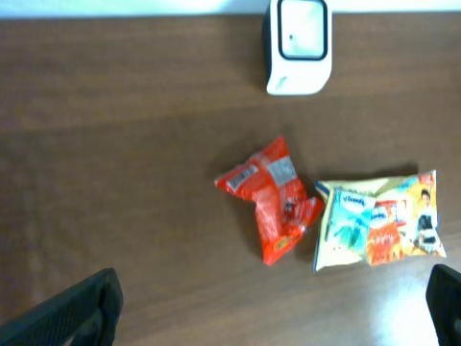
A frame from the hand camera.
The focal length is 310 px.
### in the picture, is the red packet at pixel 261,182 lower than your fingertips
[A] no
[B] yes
A

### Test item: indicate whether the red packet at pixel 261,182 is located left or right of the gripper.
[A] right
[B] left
B

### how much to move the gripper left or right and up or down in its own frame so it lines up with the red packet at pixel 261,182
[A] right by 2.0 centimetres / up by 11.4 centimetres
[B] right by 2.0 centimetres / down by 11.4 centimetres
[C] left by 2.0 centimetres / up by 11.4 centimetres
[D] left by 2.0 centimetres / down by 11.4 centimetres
D

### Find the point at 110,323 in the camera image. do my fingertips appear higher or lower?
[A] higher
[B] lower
A

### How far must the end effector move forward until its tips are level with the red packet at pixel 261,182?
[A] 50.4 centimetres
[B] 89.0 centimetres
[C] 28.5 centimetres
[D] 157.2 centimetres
C

